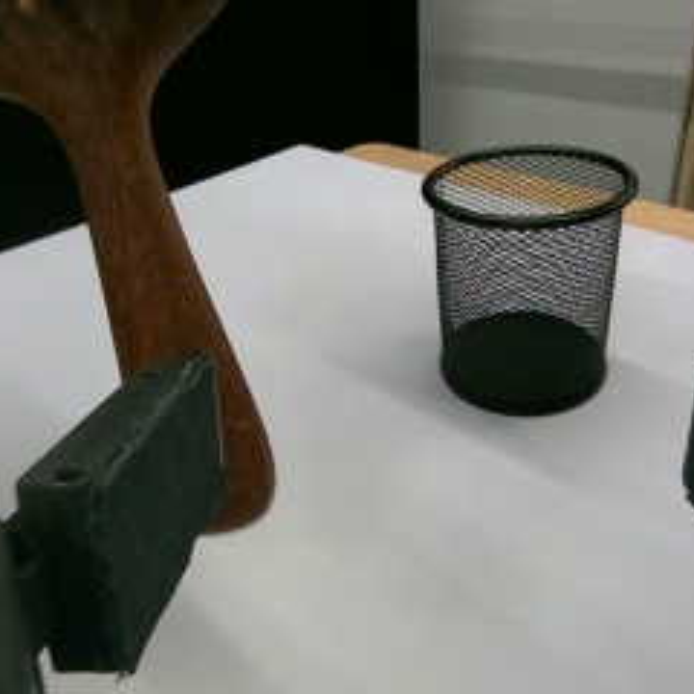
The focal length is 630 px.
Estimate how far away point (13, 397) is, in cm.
32.9
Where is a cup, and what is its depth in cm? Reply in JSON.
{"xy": [501, 264], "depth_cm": 24.8}
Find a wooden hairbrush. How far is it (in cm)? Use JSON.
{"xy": [67, 56], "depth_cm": 12.9}
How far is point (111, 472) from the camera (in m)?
0.065
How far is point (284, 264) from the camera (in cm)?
43.7
